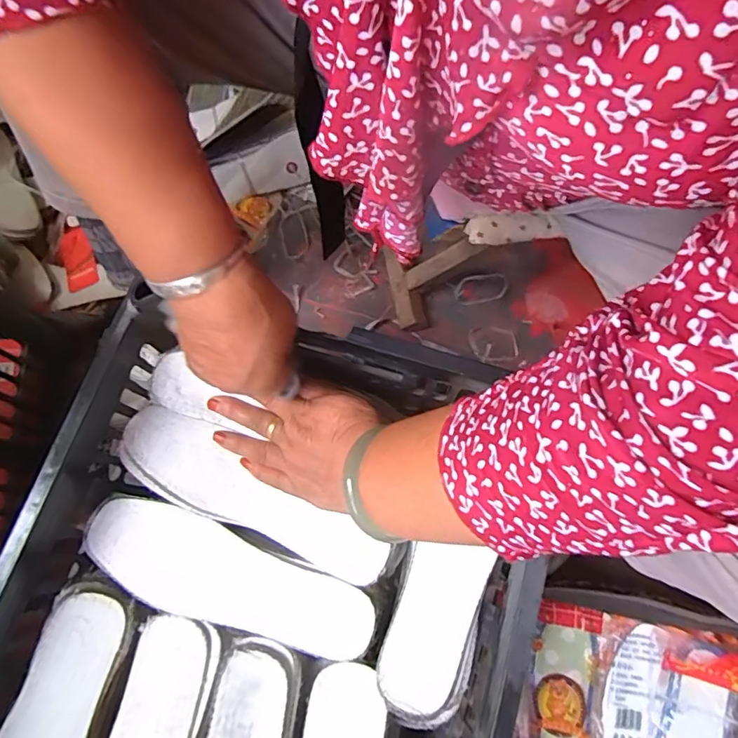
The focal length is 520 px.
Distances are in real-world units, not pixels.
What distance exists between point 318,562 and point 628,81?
363 mm

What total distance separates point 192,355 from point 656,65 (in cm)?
27.8

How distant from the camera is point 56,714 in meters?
0.37

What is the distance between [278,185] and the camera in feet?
2.36

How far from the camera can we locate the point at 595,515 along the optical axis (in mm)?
197

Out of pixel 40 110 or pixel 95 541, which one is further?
pixel 95 541

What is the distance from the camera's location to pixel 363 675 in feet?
1.22

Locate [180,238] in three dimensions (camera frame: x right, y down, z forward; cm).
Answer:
(-9.9, -6.9, 27.5)

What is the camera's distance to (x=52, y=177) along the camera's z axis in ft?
1.45

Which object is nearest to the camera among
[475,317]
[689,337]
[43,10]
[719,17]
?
[719,17]

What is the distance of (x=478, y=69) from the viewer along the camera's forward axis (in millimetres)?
177

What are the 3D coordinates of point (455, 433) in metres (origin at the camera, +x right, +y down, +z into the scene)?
(0.044, 0.033, 0.266)

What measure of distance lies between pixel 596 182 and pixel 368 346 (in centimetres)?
21.5

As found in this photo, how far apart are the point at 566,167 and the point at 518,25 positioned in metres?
0.06

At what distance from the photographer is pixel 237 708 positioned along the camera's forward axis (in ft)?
1.22

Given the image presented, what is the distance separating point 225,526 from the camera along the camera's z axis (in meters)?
0.41

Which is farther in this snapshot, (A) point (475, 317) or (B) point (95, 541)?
(A) point (475, 317)

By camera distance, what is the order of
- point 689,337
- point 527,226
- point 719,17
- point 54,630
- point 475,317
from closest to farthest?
point 719,17
point 689,337
point 54,630
point 527,226
point 475,317

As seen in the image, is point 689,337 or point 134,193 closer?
point 689,337

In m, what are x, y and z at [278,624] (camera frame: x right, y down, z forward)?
(-0.067, 0.189, 0.386)

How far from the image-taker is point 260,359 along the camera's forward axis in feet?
1.05

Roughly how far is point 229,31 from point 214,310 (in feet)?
0.69

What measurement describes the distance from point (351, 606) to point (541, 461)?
240 millimetres
